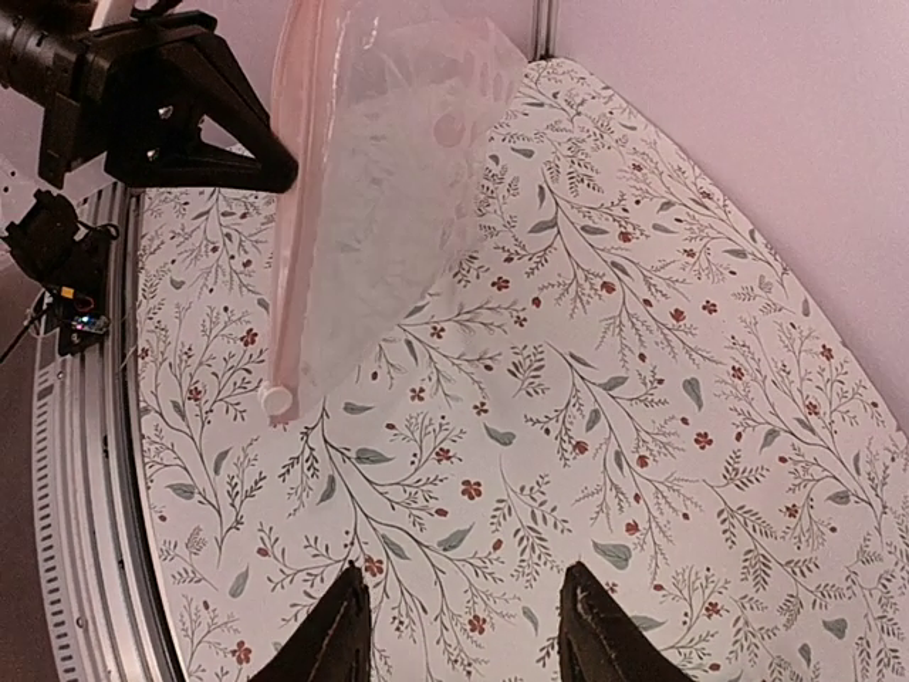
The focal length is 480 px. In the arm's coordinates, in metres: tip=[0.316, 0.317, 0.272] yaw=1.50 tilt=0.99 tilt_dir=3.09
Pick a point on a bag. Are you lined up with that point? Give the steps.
Bag: pixel (392, 88)
Going straight down, the gripper lands at: (472, 599)
Error right in the image ≈ -0.027 m
Error up in the image ≈ 0.202 m
Image right, in the arm's axes = (cos(yaw), sin(yaw)) = (cos(1.50), sin(1.50)) = (0.071, 0.997)
Image up, in the arm's axes = (-sin(yaw), cos(yaw)) = (-0.997, 0.071)
Move = error right · image right + error up · image up = -0.027 · (0.071, 0.997) + 0.202 · (-0.997, 0.071) = (-0.203, -0.013) m
New position = tip + move = (0.316, 0.317) + (-0.203, -0.013) = (0.113, 0.304) m
Distance to move = √((-0.203)² + (-0.013)²) = 0.203 m
Lined up (within 0.02 m)? 0.203 ≥ 0.02, so no
